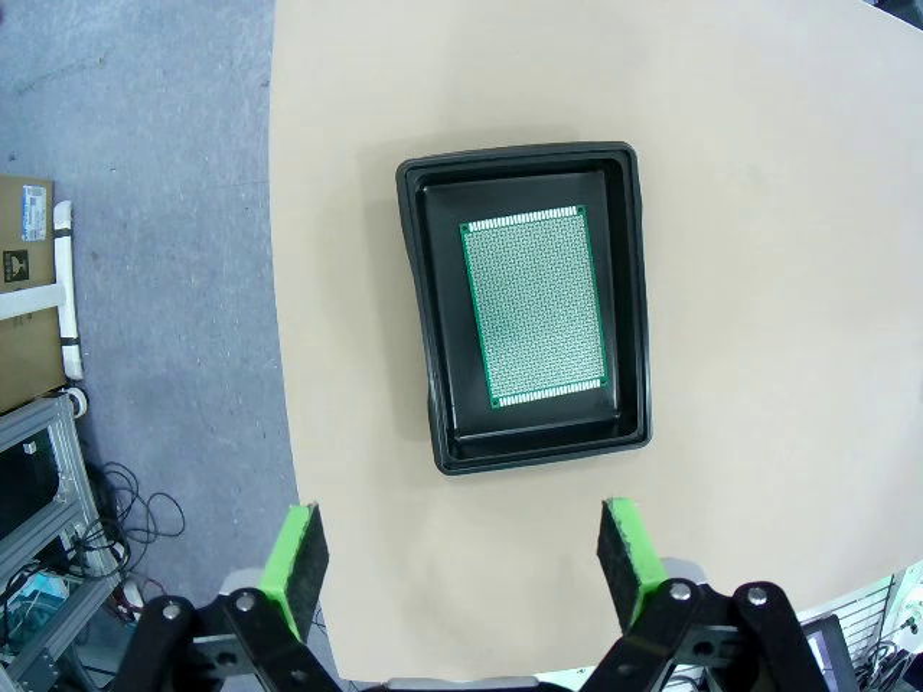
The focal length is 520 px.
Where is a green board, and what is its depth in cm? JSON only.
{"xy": [527, 260], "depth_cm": 31.9}
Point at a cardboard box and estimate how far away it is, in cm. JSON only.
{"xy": [31, 338], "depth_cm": 102.6}
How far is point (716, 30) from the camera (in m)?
0.291
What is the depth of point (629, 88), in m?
0.300
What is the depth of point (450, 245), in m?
0.315
